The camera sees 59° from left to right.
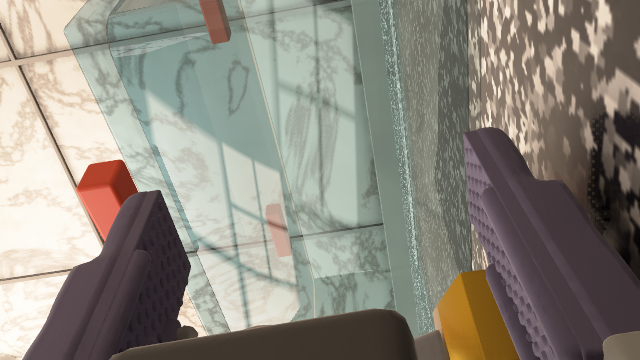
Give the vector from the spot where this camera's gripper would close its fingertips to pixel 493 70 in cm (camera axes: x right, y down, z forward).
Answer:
(6.0, -4.4, 3.5)

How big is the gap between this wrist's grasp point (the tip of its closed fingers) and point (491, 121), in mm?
85

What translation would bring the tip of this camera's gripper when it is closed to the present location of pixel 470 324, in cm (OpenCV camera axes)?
(3.6, 2.8, -2.3)

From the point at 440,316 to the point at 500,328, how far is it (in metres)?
0.017

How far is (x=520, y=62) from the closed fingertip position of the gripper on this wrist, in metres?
0.070

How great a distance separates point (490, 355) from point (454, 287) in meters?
0.022

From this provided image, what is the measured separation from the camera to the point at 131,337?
4.78 inches

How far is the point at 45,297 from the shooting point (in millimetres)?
1459

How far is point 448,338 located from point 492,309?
0.51 inches

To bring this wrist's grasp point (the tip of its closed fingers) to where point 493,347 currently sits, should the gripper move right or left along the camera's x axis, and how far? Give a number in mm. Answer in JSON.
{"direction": "right", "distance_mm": 40}

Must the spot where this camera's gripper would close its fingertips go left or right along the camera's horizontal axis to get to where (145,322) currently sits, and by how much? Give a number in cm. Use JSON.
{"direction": "left", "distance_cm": 4.0}

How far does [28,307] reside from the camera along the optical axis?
4.843 feet

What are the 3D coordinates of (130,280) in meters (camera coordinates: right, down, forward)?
(-0.041, 0.022, 0.122)

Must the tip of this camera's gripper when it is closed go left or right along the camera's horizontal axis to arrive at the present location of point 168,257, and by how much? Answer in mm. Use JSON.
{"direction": "left", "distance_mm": 40}

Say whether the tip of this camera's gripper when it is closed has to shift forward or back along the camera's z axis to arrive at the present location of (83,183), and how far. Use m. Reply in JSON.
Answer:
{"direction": "forward", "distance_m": 0.066}

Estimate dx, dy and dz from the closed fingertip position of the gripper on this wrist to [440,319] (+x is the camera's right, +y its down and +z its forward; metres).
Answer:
(0.031, 0.029, -0.013)

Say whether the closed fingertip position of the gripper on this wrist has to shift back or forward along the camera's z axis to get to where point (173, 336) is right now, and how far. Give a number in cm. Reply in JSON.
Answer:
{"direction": "back", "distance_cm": 2.0}

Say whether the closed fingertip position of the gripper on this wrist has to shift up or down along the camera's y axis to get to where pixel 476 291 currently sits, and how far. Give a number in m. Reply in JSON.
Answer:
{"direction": "down", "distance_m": 0.021}

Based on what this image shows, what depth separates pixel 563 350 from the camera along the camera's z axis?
86 millimetres

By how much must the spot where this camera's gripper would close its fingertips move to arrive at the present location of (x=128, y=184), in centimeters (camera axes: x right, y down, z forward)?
(-7.9, -0.5, 7.7)
